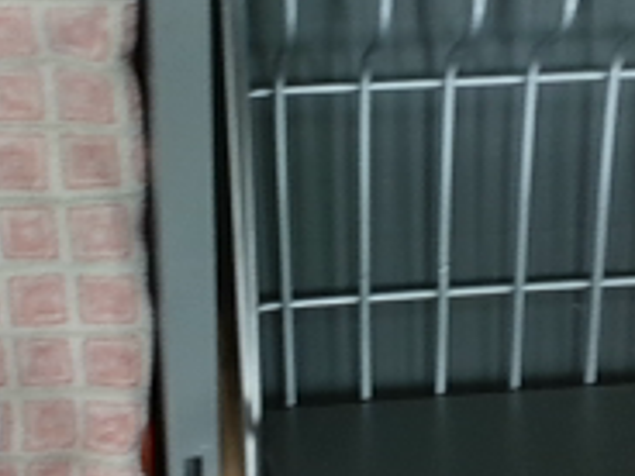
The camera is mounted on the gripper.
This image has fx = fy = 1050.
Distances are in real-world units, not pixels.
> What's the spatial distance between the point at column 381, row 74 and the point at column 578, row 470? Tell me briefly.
Close to 15.5 centimeters.
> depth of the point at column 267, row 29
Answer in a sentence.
It's roughly 37.1 centimeters from the lens.
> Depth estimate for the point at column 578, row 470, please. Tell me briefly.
37.0 centimeters, roughly.
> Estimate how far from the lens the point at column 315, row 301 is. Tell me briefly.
Depth: 40.4 centimeters.
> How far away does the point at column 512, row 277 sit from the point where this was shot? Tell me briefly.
42.2 centimeters from the camera.
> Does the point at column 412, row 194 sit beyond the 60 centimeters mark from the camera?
No.
